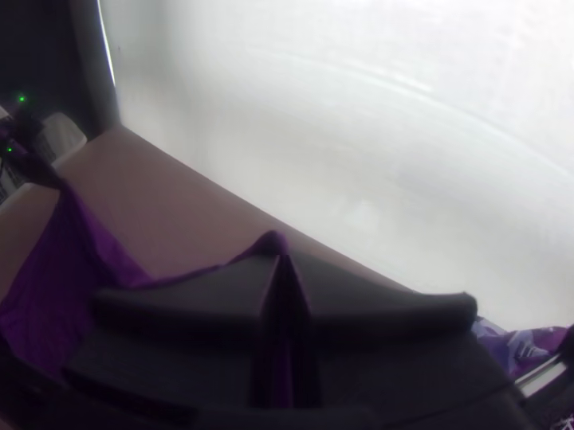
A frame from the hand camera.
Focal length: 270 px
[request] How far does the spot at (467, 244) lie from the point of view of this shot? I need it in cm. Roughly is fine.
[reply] The camera is separated from the spot at (467, 244) by 41 cm.
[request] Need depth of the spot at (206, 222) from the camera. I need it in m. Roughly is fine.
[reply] The camera is separated from the spot at (206, 222) by 0.45 m.
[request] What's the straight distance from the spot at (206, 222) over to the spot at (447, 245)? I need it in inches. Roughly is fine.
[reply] The Euclidean distance from the spot at (206, 222) to the spot at (447, 245) measures 17 in.
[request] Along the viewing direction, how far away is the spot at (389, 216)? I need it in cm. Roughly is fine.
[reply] From the viewpoint of this photo, the spot at (389, 216) is 48 cm away.
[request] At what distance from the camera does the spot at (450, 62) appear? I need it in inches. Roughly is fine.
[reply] The range from the camera to the spot at (450, 62) is 10 in.
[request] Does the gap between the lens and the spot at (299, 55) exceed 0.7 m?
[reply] No
